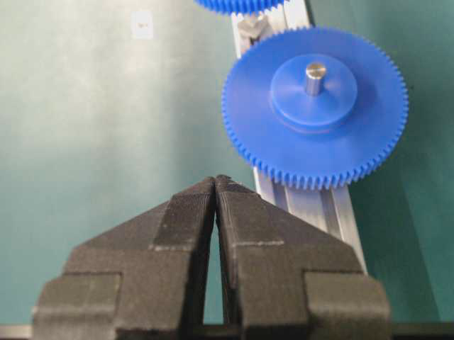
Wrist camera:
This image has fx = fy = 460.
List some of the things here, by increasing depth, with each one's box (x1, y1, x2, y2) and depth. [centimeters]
silver metal bolt: [305, 62, 326, 96], 27.7 cm
blue plastic gear: [222, 28, 409, 190], 28.9 cm
silver aluminum rail: [231, 0, 367, 273], 30.6 cm
silver metal bolt: [238, 14, 270, 45], 36.1 cm

